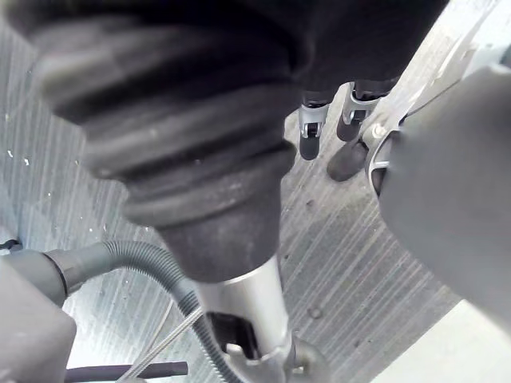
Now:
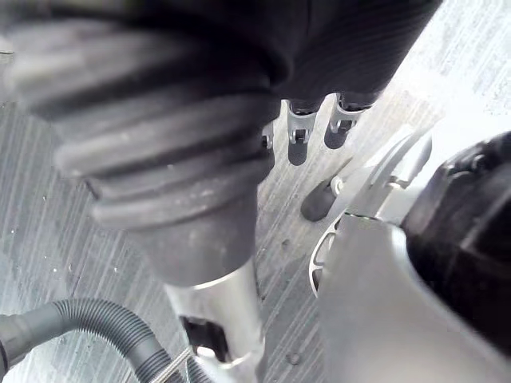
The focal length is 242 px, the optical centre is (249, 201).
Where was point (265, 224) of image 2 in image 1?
[289, 185]
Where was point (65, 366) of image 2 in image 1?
[104, 316]
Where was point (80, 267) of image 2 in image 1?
[113, 227]
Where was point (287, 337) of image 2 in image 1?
[309, 293]
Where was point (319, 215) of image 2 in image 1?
[347, 175]
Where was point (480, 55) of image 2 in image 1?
out of view
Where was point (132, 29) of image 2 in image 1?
on the gripper
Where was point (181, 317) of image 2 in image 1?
on the gripper
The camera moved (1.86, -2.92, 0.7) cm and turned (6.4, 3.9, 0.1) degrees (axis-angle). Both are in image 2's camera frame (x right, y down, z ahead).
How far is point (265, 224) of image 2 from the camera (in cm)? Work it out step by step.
In image 1: (289, 185)
Lens distortion: small
With the camera's turn undone = (289, 185) rotated by (-6.4, -3.9, -0.1) degrees = (272, 212)
Parallax in y = 212 − 224 = -12 px
Pixels from centre = 212 − 201 = 11 px
Depth = (focal length × move down − pixels from centre × move ahead) / parallax = (242 × (-2.92) − 11 × 0.7) / (-12) = (-706.64 − 7.7) / (-12) = -714.34 / (-12) = 59.5 cm
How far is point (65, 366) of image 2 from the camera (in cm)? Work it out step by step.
In image 1: (104, 316)
Lens distortion: small
With the camera's turn undone = (104, 316) rotated by (-6.4, -3.9, -0.1) degrees = (70, 358)
Parallax in y = 358 − 366 = -8 px, too small to triangulate
Estimated depth ≈ 77.8 cm
